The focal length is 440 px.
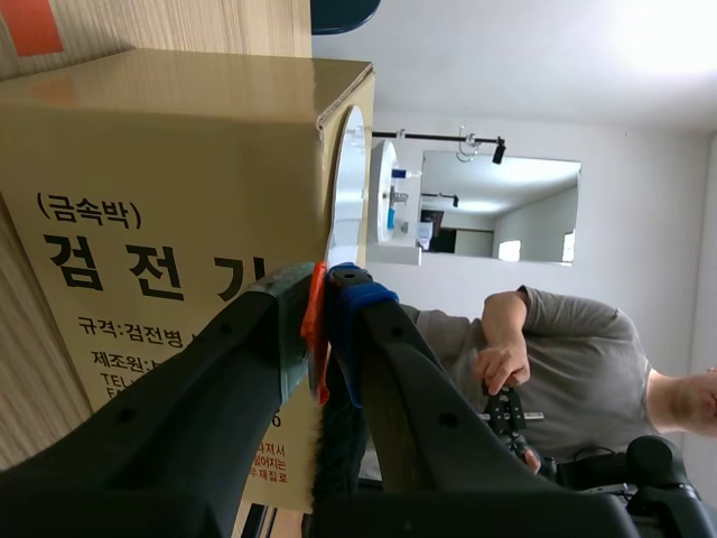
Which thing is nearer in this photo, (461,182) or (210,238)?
(210,238)

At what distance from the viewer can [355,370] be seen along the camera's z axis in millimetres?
101

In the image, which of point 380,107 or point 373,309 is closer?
point 373,309

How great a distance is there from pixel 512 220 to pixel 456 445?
2.764 m

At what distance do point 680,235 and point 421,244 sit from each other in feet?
4.498

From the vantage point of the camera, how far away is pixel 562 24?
154.1cm

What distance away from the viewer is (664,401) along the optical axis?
901mm

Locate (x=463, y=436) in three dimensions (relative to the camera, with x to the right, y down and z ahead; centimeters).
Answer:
(1.4, 2.5, 6.3)

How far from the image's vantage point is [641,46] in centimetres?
161.3

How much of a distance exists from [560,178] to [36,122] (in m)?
2.707

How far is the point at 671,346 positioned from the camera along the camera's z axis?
2299mm

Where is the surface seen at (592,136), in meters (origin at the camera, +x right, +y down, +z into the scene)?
(1.226, -0.704, 2.348)

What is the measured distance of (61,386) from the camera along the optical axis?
0.576ft

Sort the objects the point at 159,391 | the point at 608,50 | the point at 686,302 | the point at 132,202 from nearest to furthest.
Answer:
the point at 159,391
the point at 132,202
the point at 608,50
the point at 686,302

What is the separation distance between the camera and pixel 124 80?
140mm

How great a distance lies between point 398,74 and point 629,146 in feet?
4.309

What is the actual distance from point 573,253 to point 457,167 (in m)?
0.814

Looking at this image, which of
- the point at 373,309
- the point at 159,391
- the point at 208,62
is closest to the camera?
the point at 159,391

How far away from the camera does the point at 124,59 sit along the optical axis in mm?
172

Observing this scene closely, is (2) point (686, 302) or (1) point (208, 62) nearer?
(1) point (208, 62)

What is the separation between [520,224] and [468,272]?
47.8 cm

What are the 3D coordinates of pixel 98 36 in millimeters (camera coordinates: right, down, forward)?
(-110, -95, 178)

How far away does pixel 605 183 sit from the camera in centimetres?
234.6
